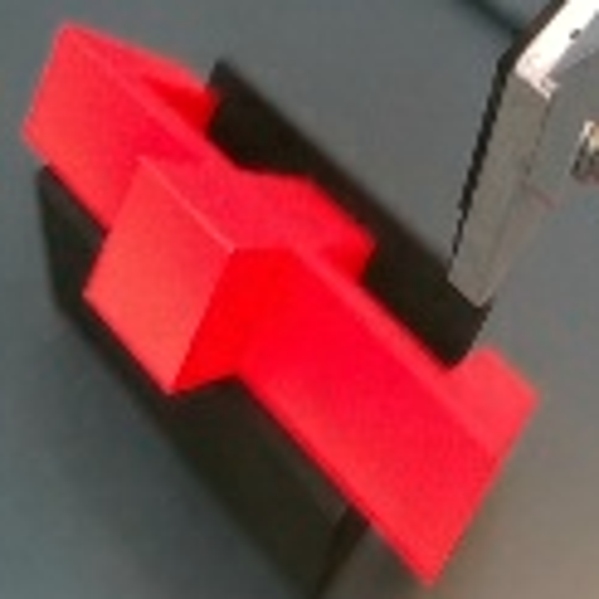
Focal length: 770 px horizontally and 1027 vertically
Prompt: The point at (153, 460) closer than the point at (484, 401)?
Response: no

Prompt: The point at (21, 202) closer than the point at (80, 572)?
Response: no

Prompt: At what distance from the camera does the point at (60, 362) appear?
Response: ~10.1 in

Prompt: At what distance from the camera does the point at (153, 596) appear?
Response: ~8.9 in

Prompt: How far is the point at (260, 533) from me, looking through this camera?
Response: ~9.1 in

